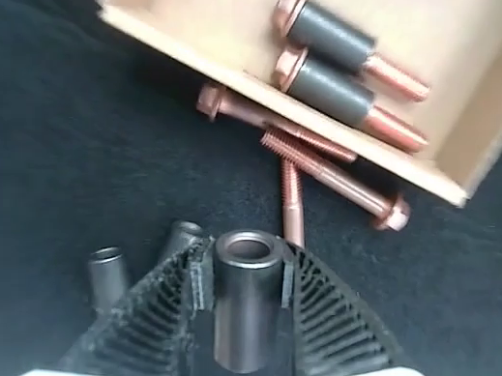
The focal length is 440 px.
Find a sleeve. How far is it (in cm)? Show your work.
Location: (241, 320)
Endpoints: (252, 230), (252, 371)
Size in pixels = 371 - 230 = 141 px
Physical size ≈ 4.2 cm
Distance from the camera = focal length * physical size / size in pixels = 440 * 4.2 / 141 = 13.1 cm
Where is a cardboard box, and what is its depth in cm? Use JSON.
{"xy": [490, 95], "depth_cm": 18.9}
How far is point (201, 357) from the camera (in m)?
0.24
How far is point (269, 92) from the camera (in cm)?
15.9
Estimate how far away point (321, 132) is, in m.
0.16
